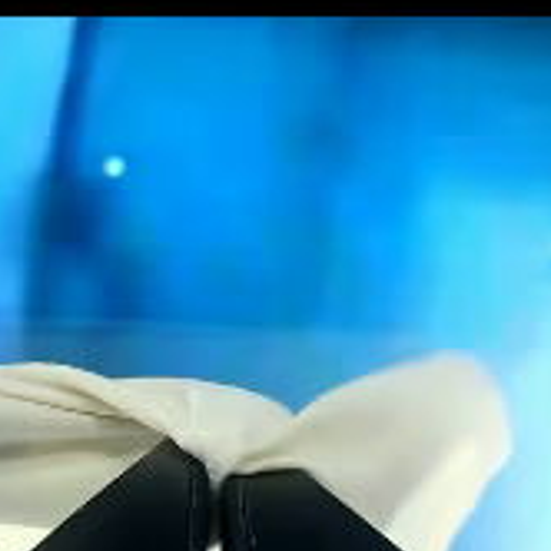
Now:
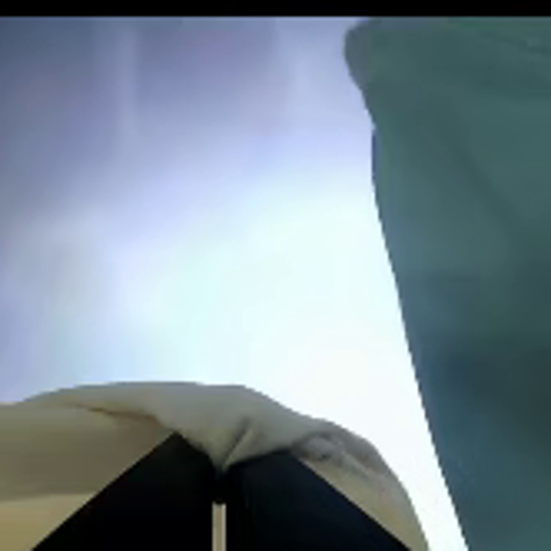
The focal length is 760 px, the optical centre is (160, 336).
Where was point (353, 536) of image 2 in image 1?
on the gripper
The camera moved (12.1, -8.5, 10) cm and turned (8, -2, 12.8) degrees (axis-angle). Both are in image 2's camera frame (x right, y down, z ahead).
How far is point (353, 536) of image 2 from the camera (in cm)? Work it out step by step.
Same point in image 1: it moves with the camera, so can't triangulate
Estimated depth ≈ 11.1 cm
